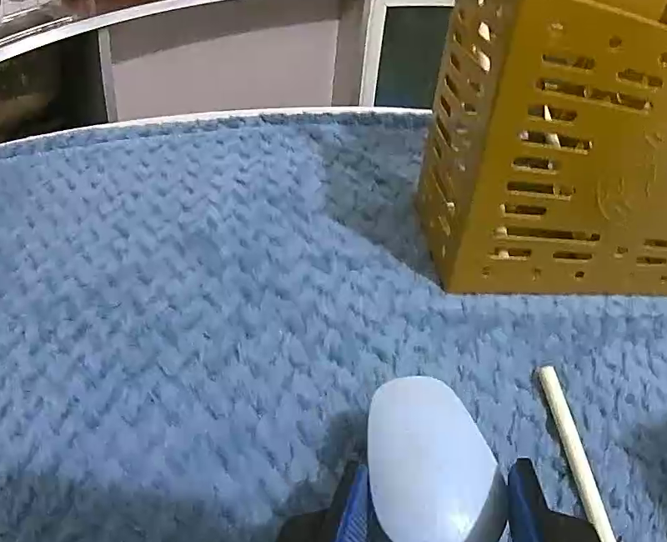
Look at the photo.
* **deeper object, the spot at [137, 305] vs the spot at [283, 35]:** spot at [283, 35]
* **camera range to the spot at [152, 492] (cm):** 14.1
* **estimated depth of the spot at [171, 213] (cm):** 25.5
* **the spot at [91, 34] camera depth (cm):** 76.4
